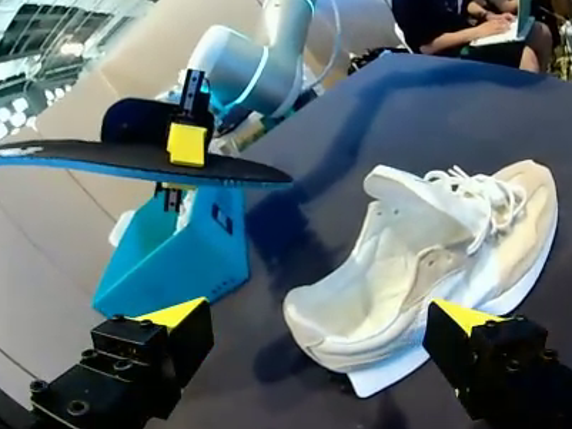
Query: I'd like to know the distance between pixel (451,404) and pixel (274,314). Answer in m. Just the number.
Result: 0.258
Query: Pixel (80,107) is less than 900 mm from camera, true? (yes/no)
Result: No.
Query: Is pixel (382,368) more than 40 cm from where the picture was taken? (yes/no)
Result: No.
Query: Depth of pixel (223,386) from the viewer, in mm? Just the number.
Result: 351
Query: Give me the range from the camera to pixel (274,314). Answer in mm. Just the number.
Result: 396
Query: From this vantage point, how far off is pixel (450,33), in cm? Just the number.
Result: 107.3
